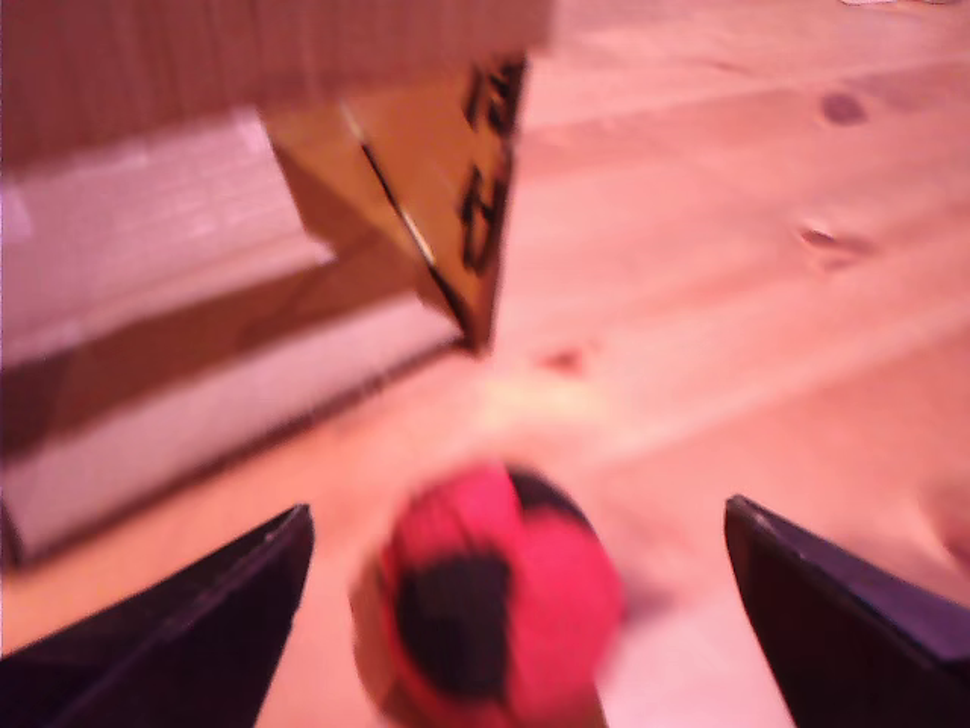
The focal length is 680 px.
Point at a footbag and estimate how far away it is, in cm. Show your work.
Position in the image: (494, 607)
Endpoints: (384, 599), (622, 592)
Size in the image = √((622 − 384)² + (599 − 592)²) = 238 px
True size ≈ 5.1 cm
Depth = focal length × true size / size in the image = 680 × 5.1 / 238 = 14.6 cm
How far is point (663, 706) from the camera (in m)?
0.164
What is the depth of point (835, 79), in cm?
41.9
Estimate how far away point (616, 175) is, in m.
0.321
